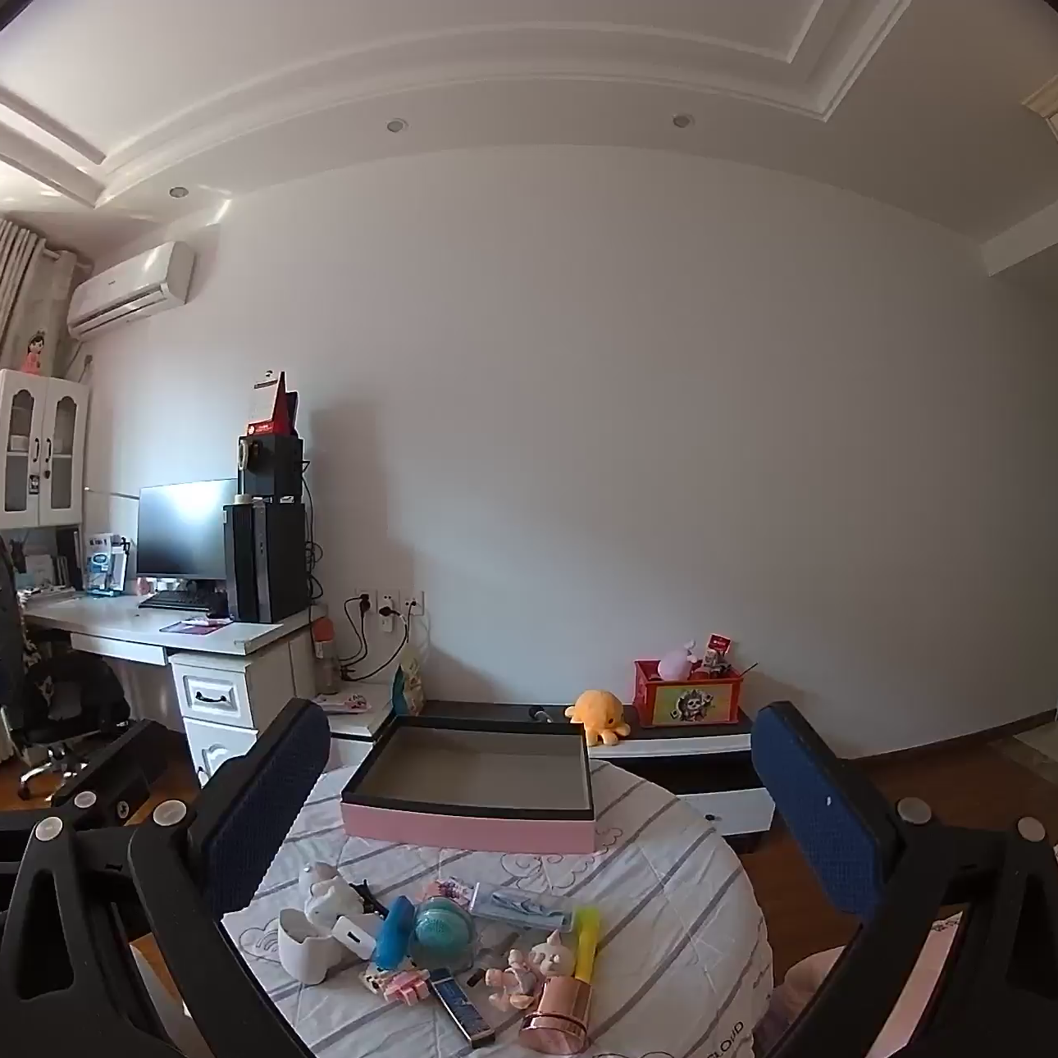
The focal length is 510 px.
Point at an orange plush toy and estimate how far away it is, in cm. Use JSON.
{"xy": [598, 709], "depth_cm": 144.6}
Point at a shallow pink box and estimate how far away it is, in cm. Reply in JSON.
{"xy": [439, 782], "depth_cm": 62.5}
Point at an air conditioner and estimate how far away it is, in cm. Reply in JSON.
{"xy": [152, 283], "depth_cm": 147.5}
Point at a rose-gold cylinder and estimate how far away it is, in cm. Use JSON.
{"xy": [571, 993], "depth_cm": 26.3}
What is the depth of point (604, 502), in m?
1.694
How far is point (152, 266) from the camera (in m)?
1.468
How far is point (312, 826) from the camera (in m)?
0.499
